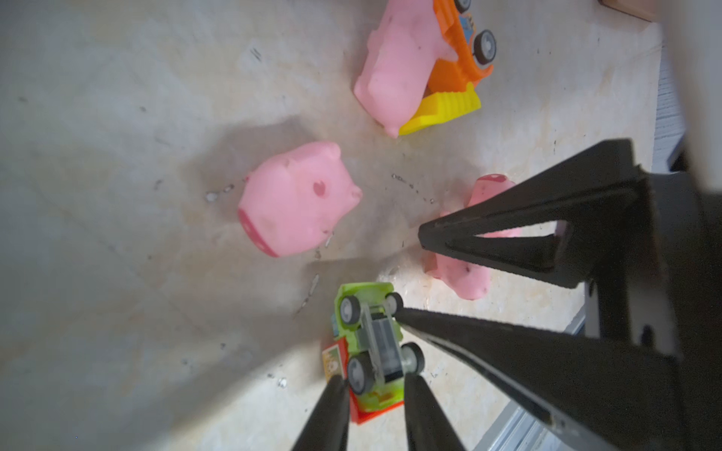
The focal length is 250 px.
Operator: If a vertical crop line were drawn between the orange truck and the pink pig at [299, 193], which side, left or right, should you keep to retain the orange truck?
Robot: right
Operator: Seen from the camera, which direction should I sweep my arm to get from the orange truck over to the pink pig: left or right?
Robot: left
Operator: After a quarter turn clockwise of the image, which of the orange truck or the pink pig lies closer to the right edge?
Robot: the orange truck
